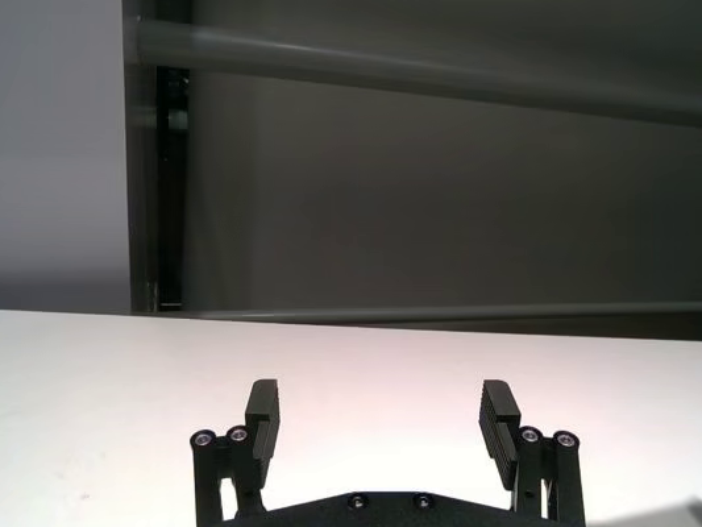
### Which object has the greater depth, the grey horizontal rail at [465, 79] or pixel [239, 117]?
Pixel [239, 117] is further away.

